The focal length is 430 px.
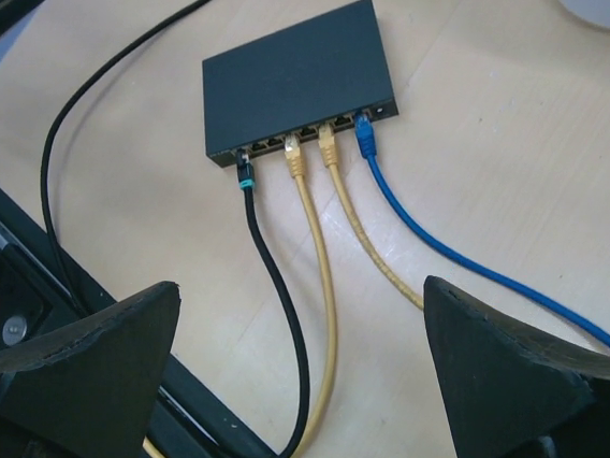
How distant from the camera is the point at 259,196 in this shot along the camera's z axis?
1.151ft

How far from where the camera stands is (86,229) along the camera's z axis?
410 mm

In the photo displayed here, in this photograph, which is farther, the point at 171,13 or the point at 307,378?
the point at 171,13

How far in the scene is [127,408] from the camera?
0.109 meters

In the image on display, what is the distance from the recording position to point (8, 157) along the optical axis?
490 mm

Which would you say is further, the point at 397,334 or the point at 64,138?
the point at 64,138

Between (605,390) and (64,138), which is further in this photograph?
(64,138)

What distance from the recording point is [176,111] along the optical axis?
41.3 centimetres

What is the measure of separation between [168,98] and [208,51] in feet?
0.202

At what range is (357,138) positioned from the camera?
13.13 inches

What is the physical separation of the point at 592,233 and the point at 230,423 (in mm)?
275

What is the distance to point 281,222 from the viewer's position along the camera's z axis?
33.6 centimetres

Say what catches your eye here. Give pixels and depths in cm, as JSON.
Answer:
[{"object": "blue plug", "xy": [366, 138], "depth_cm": 31.2}, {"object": "teal collar", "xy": [247, 182], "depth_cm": 33.7}]

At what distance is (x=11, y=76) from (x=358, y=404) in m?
0.566

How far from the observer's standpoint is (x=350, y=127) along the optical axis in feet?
1.103

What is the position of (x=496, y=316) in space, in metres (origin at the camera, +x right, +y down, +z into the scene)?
(0.048, 0.022, 0.104)

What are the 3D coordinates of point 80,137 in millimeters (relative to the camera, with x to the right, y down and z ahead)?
(-238, -97, 453)

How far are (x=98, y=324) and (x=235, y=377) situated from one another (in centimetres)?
22.7
